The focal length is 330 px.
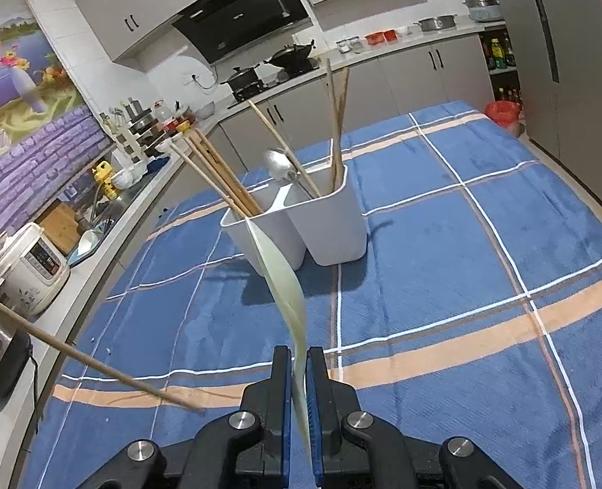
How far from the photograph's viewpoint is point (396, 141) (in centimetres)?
57.2

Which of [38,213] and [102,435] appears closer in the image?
[102,435]

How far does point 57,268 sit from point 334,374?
1113mm

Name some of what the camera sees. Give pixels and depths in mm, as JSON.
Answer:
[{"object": "pale spoon", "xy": [285, 286], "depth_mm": 129}]

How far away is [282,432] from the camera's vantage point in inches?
2.80

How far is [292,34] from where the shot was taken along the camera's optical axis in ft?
7.334

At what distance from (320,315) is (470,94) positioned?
2316 mm

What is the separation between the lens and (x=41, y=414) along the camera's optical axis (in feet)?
1.774

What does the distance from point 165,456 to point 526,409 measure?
9.22 inches

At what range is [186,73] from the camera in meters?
2.437

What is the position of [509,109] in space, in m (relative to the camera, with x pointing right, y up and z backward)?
(1.428, 0.959, -1.764)

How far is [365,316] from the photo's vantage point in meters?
0.308

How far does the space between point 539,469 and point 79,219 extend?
5.894 ft

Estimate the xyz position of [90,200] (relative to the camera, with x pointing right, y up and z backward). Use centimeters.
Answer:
(-120.5, 27.7, -158.0)

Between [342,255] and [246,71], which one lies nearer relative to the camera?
[342,255]

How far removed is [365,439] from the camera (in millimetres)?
69

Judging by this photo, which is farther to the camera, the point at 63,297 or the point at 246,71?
the point at 246,71

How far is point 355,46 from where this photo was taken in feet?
7.299
